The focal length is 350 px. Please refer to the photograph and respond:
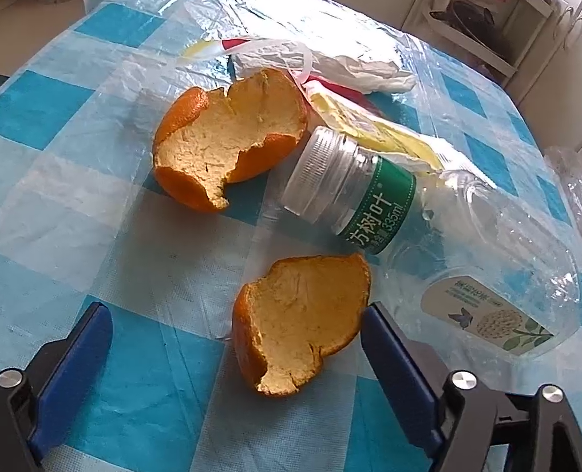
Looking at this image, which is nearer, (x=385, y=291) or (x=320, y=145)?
(x=320, y=145)

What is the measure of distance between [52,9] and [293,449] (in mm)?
1451

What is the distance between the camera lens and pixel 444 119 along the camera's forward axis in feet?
0.949

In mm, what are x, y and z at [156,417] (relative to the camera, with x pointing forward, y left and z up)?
(103, 43, -63)

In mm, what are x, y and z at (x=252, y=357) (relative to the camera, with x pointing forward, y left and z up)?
(101, 11, -36)

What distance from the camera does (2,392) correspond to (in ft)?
0.180

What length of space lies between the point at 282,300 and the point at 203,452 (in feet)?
0.203

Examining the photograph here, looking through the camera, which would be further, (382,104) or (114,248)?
(382,104)

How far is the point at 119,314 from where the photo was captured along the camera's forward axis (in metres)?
0.117

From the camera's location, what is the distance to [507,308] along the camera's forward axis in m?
0.132

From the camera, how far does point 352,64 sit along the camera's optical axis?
0.250 metres

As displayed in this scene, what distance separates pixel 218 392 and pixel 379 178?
100 millimetres

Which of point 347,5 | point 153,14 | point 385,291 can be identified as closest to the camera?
point 385,291

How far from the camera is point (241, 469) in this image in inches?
4.05

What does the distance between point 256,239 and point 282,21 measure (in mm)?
244

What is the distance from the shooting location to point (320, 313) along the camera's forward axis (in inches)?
4.93

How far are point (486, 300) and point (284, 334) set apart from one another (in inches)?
3.42

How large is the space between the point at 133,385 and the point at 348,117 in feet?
0.536

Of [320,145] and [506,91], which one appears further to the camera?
[506,91]

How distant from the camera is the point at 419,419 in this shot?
0.255 ft

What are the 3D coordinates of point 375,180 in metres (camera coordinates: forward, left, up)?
(0.134, -0.034, 0.021)

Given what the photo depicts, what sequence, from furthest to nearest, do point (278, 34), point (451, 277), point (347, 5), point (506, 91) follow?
point (347, 5) > point (506, 91) > point (278, 34) > point (451, 277)

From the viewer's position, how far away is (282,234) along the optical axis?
16.3 centimetres
